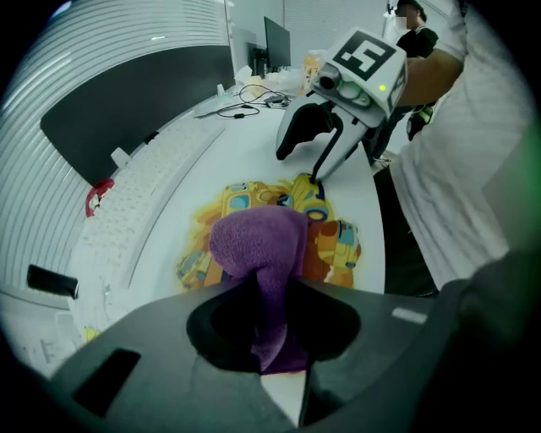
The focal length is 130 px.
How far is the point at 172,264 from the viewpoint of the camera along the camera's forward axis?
12.0 cm

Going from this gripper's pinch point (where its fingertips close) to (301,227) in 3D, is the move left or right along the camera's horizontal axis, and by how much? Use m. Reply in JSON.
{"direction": "right", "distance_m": 0.021}

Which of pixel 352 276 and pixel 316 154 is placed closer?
pixel 352 276

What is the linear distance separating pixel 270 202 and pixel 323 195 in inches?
2.85

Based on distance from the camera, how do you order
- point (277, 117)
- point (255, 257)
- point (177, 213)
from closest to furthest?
point (255, 257)
point (177, 213)
point (277, 117)

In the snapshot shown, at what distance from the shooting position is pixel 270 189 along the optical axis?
6.65 inches

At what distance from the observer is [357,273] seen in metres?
0.12

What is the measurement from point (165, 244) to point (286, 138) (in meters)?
0.21

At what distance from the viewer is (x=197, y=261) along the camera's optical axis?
123 millimetres

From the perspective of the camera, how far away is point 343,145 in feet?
0.41

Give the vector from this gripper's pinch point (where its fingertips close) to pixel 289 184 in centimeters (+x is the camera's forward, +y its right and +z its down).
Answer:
(6.3, 1.8, -9.6)

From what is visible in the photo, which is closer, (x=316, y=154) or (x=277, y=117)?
(x=316, y=154)

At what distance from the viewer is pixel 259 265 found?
0.294 feet

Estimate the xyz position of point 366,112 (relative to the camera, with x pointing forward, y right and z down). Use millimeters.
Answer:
(100, 107, -115)

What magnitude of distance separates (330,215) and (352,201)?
0.04m

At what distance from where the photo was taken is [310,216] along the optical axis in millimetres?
149

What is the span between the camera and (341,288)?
6.0 cm

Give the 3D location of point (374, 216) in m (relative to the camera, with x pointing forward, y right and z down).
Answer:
(0.149, 0.144, 0.002)

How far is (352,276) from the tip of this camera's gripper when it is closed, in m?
0.08

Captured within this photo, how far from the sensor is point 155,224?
142 millimetres

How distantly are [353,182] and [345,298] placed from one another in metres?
0.18

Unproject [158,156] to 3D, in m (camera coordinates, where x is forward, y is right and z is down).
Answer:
(0.167, -0.195, -0.103)

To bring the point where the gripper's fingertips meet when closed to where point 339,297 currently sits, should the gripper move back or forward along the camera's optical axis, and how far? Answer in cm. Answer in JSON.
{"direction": "back", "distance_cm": 5.9}

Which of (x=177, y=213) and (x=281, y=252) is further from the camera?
(x=177, y=213)

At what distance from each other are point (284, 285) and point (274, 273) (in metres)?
0.01

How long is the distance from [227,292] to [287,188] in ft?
0.46

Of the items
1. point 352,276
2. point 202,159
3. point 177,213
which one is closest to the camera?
point 352,276
